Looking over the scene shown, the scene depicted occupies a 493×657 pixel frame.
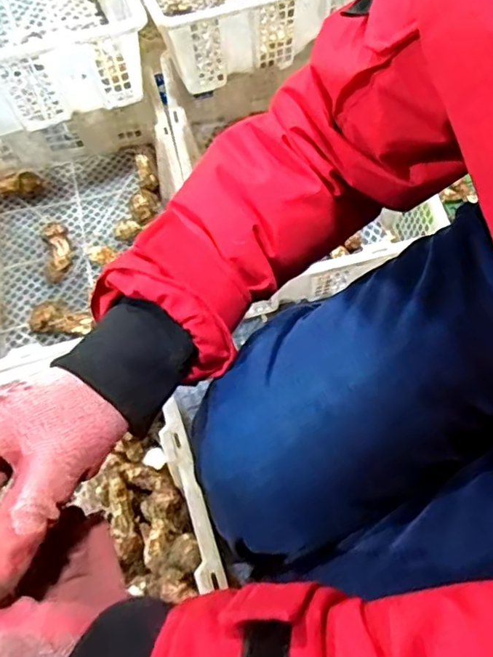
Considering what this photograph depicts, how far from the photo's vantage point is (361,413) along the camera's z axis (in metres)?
0.337

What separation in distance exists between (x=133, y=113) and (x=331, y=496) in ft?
2.796

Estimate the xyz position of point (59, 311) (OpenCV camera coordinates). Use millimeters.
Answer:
(-268, -36, 892)

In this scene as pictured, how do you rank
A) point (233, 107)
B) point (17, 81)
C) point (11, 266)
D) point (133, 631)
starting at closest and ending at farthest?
point (133, 631)
point (17, 81)
point (11, 266)
point (233, 107)

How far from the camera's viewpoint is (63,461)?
1.006ft

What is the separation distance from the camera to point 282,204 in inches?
15.00

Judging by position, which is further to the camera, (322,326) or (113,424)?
(322,326)

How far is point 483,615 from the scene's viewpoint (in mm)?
253

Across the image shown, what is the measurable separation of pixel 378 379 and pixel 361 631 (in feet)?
0.430

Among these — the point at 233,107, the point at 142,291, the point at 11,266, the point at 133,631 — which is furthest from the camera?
the point at 233,107

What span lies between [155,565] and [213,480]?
283mm

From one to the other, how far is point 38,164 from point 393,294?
84.2cm

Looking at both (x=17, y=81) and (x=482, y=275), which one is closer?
(x=482, y=275)

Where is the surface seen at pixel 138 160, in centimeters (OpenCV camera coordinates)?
(-18.2, -30.4, 99.5)

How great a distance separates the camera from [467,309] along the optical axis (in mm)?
373

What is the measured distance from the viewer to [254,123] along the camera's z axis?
0.396 metres

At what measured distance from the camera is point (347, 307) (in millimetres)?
380

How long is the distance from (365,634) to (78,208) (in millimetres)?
881

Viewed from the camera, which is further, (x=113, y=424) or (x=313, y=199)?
(x=313, y=199)

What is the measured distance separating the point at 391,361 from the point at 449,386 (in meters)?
0.047

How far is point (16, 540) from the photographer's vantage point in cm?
30.0

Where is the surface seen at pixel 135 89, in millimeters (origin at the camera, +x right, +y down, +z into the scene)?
(-167, -377, 865)

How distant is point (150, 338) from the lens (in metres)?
0.340
